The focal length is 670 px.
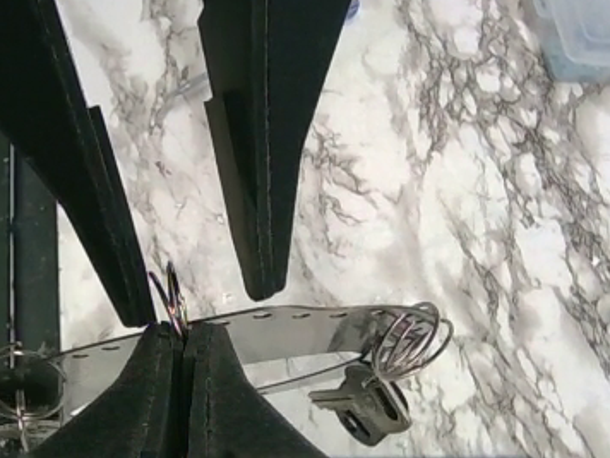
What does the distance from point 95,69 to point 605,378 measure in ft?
1.443

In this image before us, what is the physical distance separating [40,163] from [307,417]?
35.6 centimetres

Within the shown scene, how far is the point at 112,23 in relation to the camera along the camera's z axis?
53.5 centimetres

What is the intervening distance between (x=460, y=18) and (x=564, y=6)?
0.084 meters

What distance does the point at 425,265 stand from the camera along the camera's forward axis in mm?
503

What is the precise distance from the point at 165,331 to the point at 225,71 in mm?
52

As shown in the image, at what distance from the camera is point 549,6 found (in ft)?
1.951

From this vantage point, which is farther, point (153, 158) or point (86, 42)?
point (86, 42)

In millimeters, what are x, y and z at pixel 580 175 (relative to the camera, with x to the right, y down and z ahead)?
(220, -42, 572)

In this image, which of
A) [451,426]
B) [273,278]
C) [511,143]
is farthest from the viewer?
[511,143]

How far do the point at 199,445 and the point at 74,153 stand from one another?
53mm

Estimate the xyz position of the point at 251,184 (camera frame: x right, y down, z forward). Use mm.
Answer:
(-11, -9, 130)

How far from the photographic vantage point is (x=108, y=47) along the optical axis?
0.524m

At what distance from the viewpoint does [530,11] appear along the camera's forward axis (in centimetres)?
64.4

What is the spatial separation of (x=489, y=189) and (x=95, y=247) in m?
0.462

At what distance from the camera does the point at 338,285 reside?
480mm

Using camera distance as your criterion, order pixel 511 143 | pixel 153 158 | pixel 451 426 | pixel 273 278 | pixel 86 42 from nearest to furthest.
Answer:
pixel 273 278
pixel 451 426
pixel 153 158
pixel 86 42
pixel 511 143

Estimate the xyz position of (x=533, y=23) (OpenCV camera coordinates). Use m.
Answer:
(0.204, -0.185, 0.638)

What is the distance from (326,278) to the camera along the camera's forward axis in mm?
479

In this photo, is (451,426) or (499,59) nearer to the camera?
(451,426)

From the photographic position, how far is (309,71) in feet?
0.369

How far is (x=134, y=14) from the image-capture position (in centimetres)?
54.3

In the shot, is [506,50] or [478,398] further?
[506,50]
